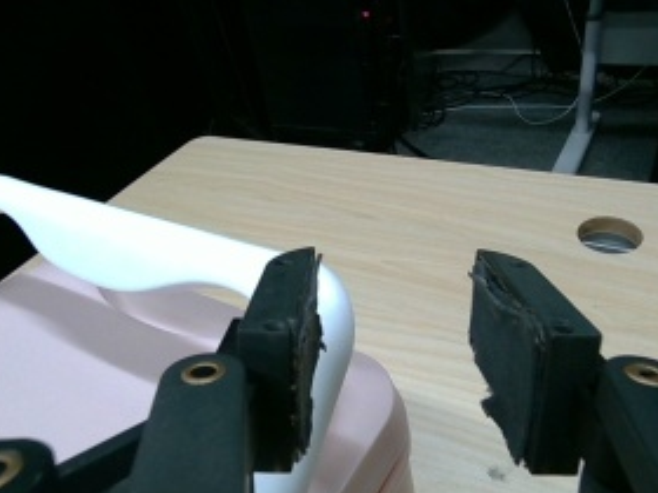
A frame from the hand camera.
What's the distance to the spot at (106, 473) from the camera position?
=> about 63 millimetres
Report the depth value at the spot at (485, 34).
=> about 2053 millimetres
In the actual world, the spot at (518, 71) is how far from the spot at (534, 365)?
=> about 2283 millimetres
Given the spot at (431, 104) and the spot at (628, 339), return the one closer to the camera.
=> the spot at (628, 339)
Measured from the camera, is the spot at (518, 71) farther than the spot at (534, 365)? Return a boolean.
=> true
